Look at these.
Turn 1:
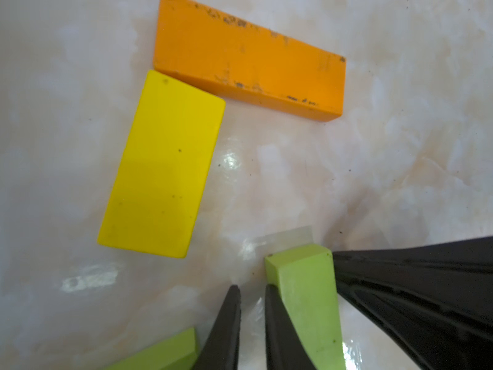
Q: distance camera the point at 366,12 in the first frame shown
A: Approximately 0.122 m
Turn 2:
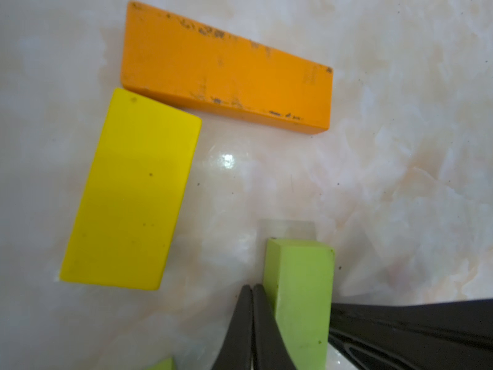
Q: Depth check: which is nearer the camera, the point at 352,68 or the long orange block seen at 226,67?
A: The long orange block seen at 226,67
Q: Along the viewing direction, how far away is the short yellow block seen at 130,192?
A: Approximately 0.071 m
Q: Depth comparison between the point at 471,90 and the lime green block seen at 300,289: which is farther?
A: The point at 471,90
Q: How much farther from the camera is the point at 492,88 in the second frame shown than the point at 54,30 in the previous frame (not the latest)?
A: 0.079 m
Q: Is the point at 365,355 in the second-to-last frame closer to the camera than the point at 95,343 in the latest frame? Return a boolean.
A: False
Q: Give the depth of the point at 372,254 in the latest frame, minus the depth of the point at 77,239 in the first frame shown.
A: 0.040 m
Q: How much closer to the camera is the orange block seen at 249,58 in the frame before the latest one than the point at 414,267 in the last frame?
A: 0.047 m
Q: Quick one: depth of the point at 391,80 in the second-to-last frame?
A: Approximately 0.127 m
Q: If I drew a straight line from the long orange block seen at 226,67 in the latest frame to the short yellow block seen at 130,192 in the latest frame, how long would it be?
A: Approximately 0.056 m
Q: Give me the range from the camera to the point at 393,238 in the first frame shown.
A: Approximately 0.127 m
